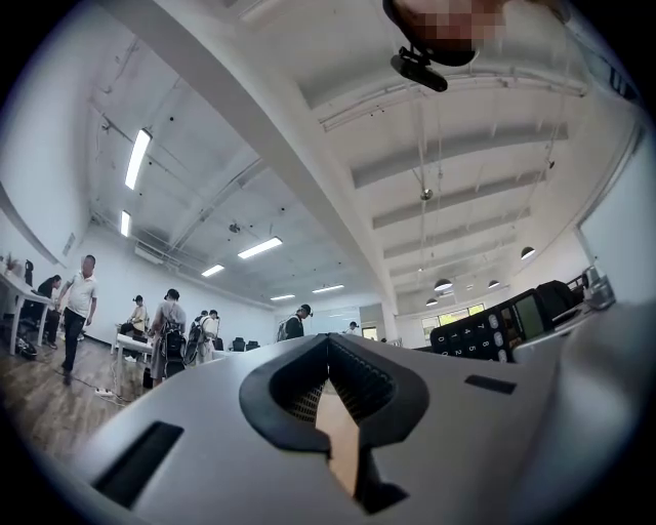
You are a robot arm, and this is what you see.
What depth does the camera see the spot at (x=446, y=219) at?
approximately 3.67 meters

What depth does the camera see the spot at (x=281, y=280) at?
approximately 6.51 meters

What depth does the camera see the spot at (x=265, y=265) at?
approximately 5.29 meters

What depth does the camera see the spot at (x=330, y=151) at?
approximately 1.85 meters

